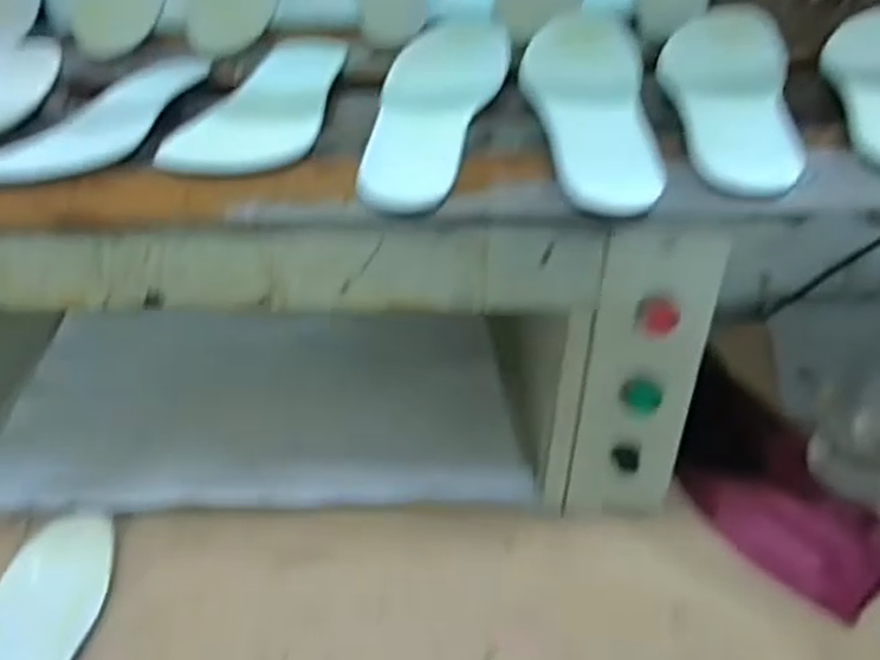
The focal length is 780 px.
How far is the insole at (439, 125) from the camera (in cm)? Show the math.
Edges: (475, 19), (380, 211)
Real span ≈ 15.8 cm
Span in pixels = sqrt((475 - 380)^2 + (211 - 19)^2) = 214 px
Depth = focal length * real span / span in pixels = 780 * 15.8 / 214 = 57.6 cm
